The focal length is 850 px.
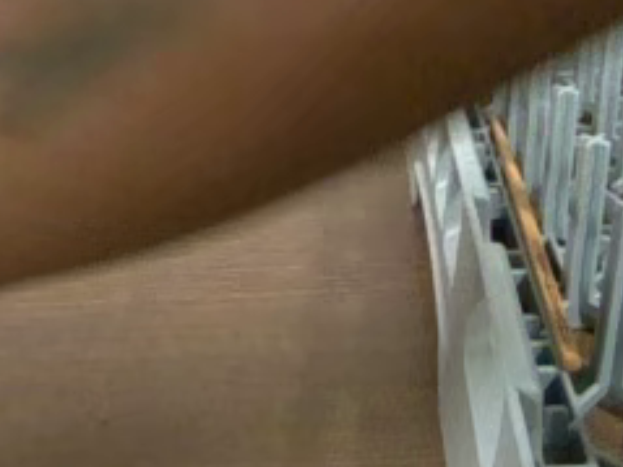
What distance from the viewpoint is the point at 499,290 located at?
9.40 inches

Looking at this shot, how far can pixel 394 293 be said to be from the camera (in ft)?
1.399

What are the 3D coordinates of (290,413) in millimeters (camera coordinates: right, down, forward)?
(-9, 74, 358)

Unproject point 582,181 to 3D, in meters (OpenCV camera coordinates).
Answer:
(0.113, -0.022, 0.352)

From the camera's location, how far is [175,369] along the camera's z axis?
1.269 feet

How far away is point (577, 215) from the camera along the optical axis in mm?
365

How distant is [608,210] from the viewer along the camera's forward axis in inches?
15.93

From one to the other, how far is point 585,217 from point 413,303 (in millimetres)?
96

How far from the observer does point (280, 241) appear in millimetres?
474

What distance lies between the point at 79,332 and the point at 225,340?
0.073 meters

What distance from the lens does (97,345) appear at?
403 millimetres

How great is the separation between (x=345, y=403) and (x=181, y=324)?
0.097m

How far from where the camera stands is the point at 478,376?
25.5 cm

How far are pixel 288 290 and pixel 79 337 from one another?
0.342ft

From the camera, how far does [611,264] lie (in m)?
0.325

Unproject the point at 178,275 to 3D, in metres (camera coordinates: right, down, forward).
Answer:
(-0.070, 0.022, 0.451)
